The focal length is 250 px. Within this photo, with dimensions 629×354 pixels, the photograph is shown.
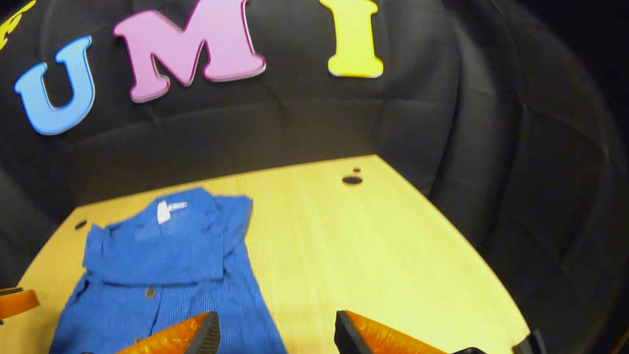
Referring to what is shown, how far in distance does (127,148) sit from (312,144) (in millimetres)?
566

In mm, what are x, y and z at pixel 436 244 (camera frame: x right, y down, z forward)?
(246, 136, 416)

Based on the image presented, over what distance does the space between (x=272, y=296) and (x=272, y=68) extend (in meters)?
0.590

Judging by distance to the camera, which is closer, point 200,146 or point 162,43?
point 162,43

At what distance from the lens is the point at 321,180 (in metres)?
0.674

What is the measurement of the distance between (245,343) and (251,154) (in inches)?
22.54

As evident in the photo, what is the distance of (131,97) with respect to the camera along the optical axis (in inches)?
18.88

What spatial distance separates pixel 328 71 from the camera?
617mm

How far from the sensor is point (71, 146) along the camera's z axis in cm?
46.3

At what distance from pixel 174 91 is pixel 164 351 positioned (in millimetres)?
647

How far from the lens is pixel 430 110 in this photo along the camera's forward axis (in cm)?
76.8

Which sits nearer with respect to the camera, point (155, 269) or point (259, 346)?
point (259, 346)

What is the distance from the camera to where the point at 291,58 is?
57.1cm

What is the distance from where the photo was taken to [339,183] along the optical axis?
655 millimetres

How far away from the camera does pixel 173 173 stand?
0.651 metres

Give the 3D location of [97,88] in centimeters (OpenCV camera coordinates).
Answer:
(-56.3, -32.5, 42.0)

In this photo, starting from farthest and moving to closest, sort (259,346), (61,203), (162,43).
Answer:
(61,203) → (162,43) → (259,346)

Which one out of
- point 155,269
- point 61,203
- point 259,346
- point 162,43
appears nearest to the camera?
point 259,346

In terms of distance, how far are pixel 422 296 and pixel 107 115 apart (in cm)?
87.3

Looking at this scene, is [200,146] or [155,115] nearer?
[155,115]

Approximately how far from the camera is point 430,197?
0.963 meters

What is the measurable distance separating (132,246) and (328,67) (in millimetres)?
716

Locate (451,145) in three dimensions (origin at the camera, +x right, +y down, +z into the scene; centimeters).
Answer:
(54.7, -16.1, 83.8)
